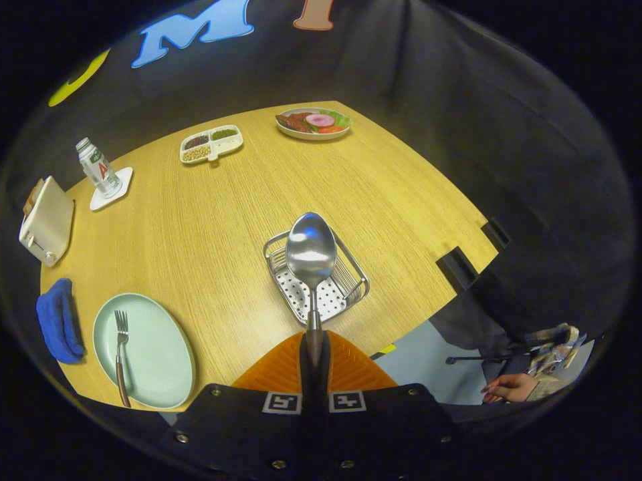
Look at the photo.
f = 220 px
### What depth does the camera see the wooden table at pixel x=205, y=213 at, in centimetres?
About 32.3 cm

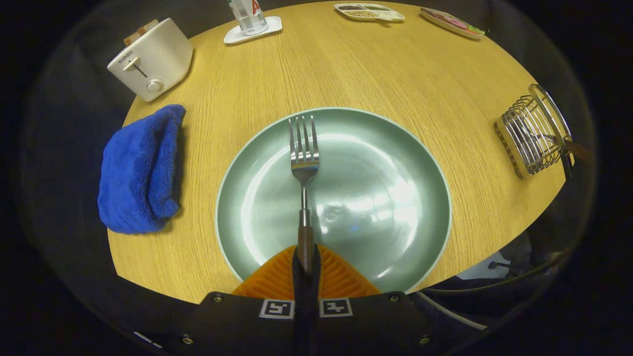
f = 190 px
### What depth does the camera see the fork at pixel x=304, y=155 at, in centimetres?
About 16.6 cm

